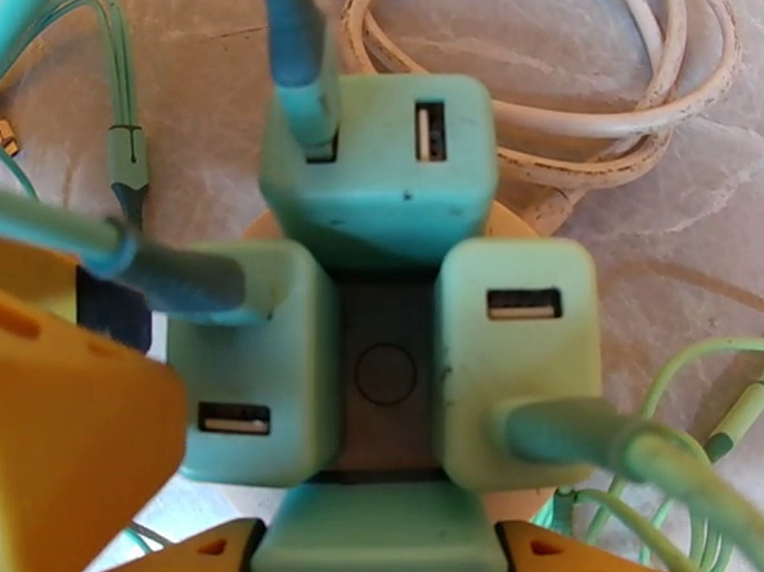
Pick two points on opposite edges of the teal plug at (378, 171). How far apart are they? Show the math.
Actual size ~ 3.8 cm
Endpoints: (260, 174), (496, 170)
Size in pixels = sqrt((496 - 260)**2 + (174 - 170)**2) = 236 px
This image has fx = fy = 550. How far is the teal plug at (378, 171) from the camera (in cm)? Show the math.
Depth = focal length * actual size / size in pixels = 550 * 3.8 / 236 = 8.9 cm
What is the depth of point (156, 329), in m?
0.17
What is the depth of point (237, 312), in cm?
7.7
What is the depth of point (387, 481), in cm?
10.5
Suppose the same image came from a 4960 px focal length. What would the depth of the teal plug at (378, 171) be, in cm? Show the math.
Depth = focal length * actual size / size in pixels = 4960 * 3.8 / 236 = 79.9 cm
